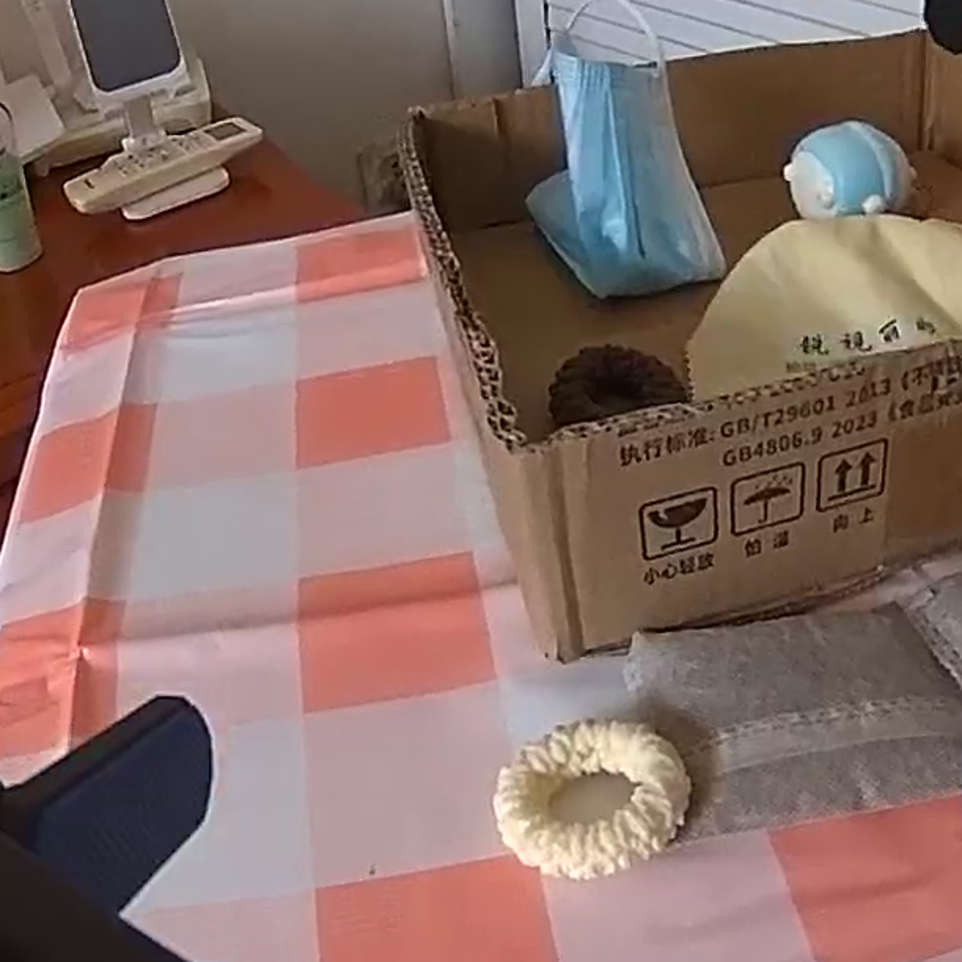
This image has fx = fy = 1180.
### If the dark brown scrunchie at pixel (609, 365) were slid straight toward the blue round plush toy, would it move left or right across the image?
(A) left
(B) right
(B) right

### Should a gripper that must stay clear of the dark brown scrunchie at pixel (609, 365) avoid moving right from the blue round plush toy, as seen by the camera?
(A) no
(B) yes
(A) no

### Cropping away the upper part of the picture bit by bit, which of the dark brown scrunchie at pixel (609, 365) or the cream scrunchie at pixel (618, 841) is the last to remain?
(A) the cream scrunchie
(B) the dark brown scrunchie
(A) the cream scrunchie

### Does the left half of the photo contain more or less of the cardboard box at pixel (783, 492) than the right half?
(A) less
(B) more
(A) less

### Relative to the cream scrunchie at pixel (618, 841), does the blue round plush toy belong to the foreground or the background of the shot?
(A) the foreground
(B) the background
(B) the background

